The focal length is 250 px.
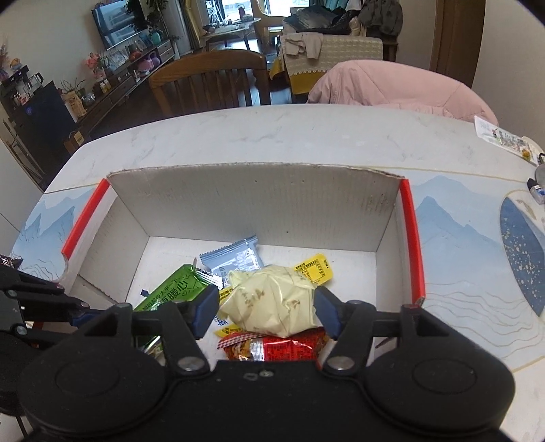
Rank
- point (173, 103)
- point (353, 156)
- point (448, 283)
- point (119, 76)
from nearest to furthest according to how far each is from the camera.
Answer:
point (448, 283), point (353, 156), point (173, 103), point (119, 76)

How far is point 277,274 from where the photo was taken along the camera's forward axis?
0.18m

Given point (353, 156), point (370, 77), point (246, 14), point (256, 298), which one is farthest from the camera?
point (246, 14)

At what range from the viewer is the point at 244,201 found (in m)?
0.22

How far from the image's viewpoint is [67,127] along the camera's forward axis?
164.8 centimetres

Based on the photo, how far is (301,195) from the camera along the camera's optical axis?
20.3 cm

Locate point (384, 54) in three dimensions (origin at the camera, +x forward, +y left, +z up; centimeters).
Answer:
(131.6, -82.0, 123.9)

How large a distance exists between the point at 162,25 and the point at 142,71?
3.989 ft

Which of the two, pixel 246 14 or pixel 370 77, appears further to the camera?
pixel 246 14

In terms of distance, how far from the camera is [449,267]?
223mm

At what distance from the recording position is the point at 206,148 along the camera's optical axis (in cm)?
39.4

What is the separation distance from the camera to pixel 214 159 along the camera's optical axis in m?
0.37

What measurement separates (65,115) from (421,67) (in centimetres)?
304.0

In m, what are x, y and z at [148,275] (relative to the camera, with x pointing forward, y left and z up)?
(0.268, 0.138, -0.050)

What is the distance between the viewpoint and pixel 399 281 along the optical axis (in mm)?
154

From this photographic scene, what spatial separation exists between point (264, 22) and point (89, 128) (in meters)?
3.10

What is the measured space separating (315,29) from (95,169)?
67.10 inches

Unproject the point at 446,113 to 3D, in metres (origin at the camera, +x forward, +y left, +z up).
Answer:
(0.421, -0.404, 0.267)

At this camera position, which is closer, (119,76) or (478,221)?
(478,221)

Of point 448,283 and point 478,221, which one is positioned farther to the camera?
point 478,221

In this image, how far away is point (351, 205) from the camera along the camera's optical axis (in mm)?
200

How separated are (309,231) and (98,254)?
0.686 feet

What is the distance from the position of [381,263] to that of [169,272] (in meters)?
0.22
